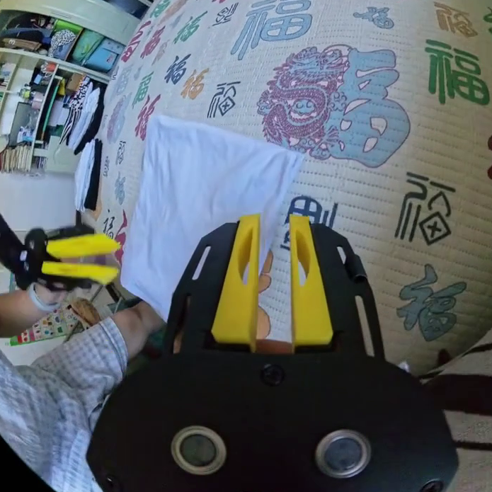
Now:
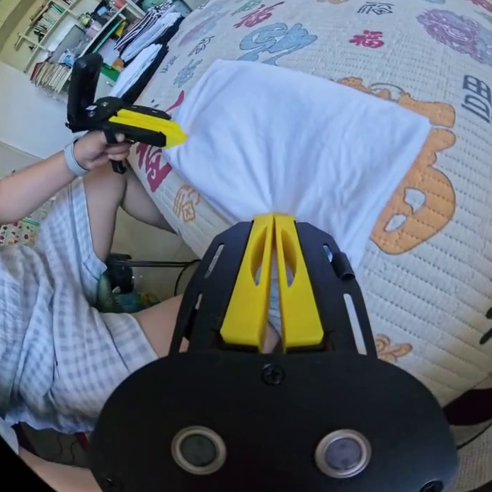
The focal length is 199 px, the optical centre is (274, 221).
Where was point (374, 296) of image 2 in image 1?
hidden
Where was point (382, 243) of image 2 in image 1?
hidden
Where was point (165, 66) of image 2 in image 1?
[105, 169]
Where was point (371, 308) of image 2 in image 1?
hidden
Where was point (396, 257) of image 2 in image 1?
hidden
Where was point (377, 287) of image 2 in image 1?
hidden
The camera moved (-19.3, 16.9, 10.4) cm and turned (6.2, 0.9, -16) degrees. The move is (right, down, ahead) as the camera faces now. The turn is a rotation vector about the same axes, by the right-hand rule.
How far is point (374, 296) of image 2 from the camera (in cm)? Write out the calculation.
Match in image 1: hidden, so can't triangulate
Estimated depth: about 13.3 cm
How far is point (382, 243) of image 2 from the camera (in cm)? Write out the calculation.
Match in image 1: hidden, so can't triangulate
Estimated depth: about 13.9 cm
